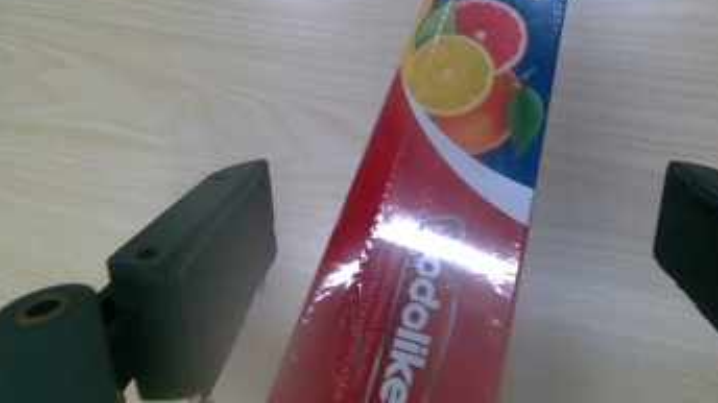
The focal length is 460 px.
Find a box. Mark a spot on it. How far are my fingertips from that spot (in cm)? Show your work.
Where the fingertips would meet: pixel (458, 178), depth ≈ 11.2 cm
Box: pixel (399, 339), depth ≈ 10.2 cm
Ahead = object depth - fingertip depth = 10.2 - 11.2 = -1.0 cm
Right of the fingertips ≈ -1.4 cm
Down from the fingertips ≈ 3.6 cm
Straight-line distance = sqrt(ahead^2 + right^2 + down^2) = sqrt((-1.0)^2 + (-1.4)^2 + 3.6^2) = 4.0 cm
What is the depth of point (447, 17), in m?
0.154
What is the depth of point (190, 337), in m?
0.066
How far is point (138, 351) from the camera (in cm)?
6.4
